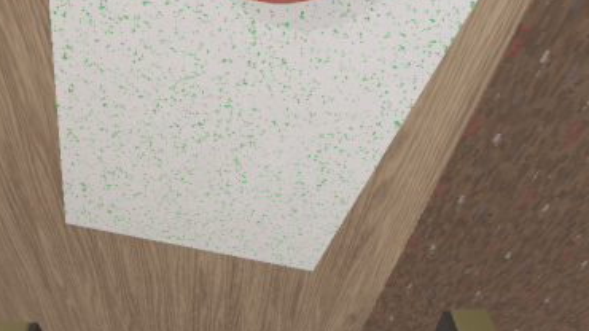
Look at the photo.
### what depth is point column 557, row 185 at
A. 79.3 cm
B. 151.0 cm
B. 151.0 cm

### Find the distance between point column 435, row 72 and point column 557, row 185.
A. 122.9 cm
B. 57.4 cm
A. 122.9 cm

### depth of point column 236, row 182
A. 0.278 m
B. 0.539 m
B. 0.539 m

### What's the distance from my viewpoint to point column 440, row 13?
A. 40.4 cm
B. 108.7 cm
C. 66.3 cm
A. 40.4 cm

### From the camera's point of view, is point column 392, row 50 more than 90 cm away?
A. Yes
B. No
B. No

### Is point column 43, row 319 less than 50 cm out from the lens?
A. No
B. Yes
A. No

